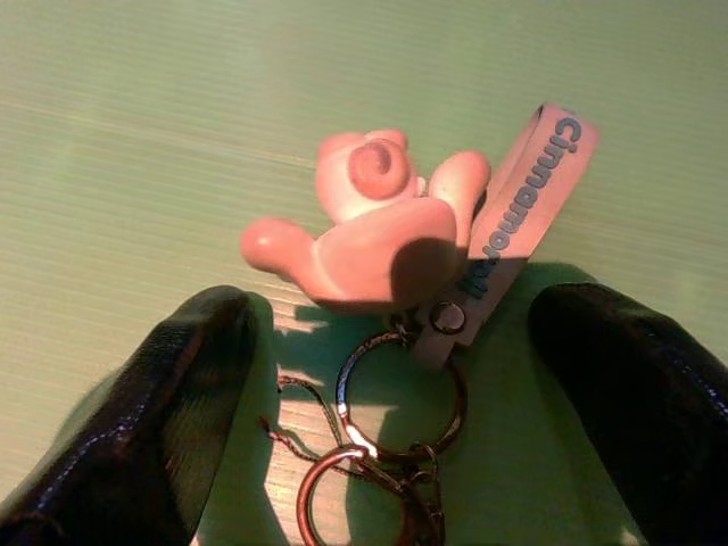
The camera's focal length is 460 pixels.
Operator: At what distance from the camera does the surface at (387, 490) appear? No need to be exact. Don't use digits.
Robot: Ninety-three millimetres
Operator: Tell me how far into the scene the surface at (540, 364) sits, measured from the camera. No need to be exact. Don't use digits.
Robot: One hundred two millimetres
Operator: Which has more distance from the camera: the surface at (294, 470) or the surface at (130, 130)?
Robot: The surface at (130, 130)
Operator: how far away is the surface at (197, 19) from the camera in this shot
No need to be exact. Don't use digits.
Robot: One hundred thirty millimetres
